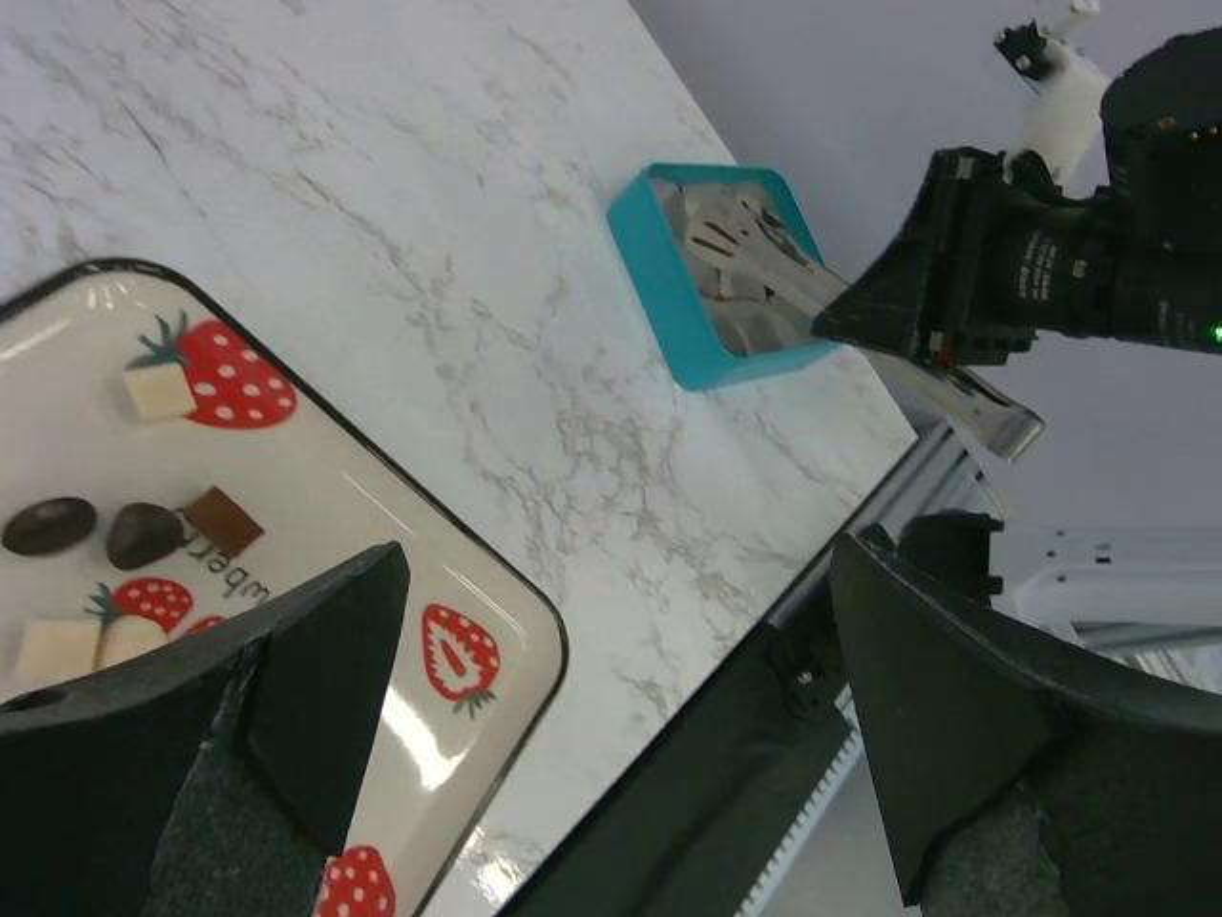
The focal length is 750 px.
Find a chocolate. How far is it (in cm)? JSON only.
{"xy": [48, 526], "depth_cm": 33.8}
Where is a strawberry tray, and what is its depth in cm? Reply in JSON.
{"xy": [482, 658], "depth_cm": 44.9}
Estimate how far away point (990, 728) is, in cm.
8.4
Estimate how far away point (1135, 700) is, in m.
0.069
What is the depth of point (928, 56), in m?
0.671
